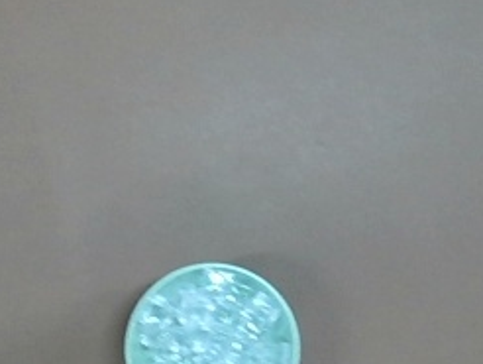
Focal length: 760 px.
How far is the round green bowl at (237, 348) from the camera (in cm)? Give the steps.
True size: about 13.7 cm
Opposite edges: (124, 348), (299, 348)
Apparent size = 299 - 124 = 175 px
Distance from the camera = focal length * true size / apparent size = 760 * 13.7 / 175 = 59.5 cm
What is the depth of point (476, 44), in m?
0.632
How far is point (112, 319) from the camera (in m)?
0.639
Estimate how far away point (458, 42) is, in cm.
63.2
